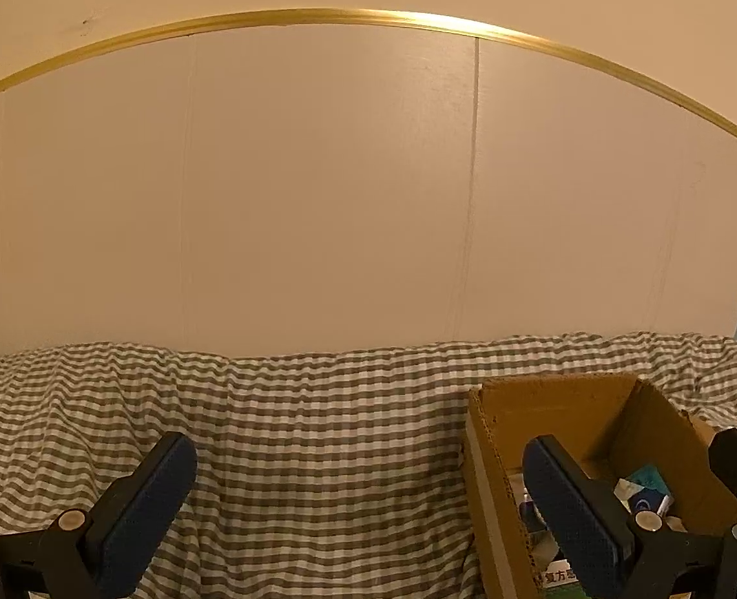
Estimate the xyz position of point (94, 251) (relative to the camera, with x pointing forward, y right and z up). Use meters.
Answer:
(0.491, -0.408, 0.078)

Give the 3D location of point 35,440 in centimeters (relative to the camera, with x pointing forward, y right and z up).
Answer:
(32.9, -39.8, -16.2)

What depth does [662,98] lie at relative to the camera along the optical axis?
459 millimetres

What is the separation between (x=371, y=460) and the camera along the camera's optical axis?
0.435 m

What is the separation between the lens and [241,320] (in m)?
0.542

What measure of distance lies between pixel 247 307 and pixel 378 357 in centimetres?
19.5

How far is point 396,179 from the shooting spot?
49.6 cm

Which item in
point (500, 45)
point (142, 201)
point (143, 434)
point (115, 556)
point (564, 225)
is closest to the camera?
point (115, 556)

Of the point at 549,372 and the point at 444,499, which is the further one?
the point at 549,372

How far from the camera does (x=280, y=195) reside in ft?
1.615

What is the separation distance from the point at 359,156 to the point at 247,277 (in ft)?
0.718

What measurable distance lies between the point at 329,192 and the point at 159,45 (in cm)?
32.8

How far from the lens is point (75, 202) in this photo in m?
0.464

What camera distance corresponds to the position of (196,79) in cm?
42.9

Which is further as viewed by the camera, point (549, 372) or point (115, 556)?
point (549, 372)

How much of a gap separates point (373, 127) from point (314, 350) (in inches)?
12.43

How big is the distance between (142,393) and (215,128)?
350mm

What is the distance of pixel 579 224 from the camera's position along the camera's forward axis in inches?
20.72

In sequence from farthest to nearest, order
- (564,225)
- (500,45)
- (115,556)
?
(564,225) → (500,45) → (115,556)

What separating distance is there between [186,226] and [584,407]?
0.556 metres

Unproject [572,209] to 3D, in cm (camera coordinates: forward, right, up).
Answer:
(51.8, 29.8, 13.5)

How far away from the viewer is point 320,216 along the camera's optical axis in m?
0.505

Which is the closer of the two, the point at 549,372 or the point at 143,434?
the point at 143,434
